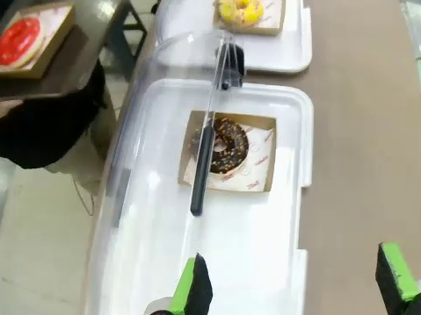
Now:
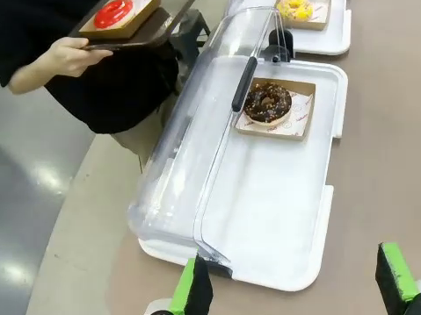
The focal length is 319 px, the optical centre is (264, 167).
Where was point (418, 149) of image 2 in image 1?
[394, 188]
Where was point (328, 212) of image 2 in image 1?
[303, 282]
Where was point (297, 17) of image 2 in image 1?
[246, 20]
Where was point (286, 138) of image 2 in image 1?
[247, 192]
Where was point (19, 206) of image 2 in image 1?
out of view
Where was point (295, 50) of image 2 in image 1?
[247, 68]
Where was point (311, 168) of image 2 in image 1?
[279, 228]
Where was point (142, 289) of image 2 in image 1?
out of view
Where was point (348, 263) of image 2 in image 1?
out of view
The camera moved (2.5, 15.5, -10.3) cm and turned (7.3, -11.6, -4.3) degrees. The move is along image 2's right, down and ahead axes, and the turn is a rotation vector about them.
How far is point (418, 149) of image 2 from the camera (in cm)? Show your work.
Match in image 1: (394, 188)
Lens distortion: too large to triangulate
Depth ≈ 56.1 cm
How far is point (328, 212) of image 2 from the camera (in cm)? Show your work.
Match in image 1: (303, 282)
Lens distortion: too large to triangulate
Depth ≈ 49.9 cm
